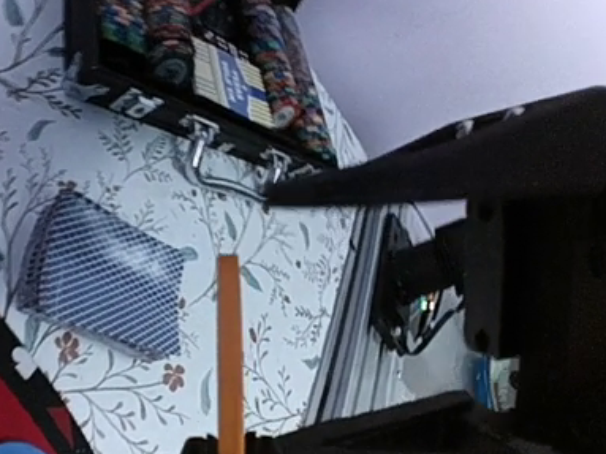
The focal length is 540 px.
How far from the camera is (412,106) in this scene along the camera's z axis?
0.72 m

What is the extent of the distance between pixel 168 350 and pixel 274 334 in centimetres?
14.4

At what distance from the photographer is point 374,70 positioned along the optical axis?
2.292 ft

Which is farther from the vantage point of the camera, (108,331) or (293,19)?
(293,19)

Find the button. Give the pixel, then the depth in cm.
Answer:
(230, 351), 8.0 cm

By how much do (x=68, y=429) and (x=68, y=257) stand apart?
83 mm

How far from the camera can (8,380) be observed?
20.8cm

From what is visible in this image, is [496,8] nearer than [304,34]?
Yes

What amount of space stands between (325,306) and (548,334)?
34.7 cm

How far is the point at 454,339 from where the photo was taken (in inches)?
30.71

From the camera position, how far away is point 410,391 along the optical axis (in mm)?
578

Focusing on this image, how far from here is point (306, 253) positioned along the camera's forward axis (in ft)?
1.58

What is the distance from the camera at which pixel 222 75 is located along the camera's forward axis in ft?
1.35

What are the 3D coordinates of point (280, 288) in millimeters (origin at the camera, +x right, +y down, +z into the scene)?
(-17, 49, 427)

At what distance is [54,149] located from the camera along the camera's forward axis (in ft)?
0.91

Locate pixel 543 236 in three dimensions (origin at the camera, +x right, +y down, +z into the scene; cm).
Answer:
(6.7, 0.3, 14.0)

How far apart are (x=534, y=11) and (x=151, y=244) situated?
0.57 m

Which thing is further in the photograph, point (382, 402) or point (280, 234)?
point (382, 402)
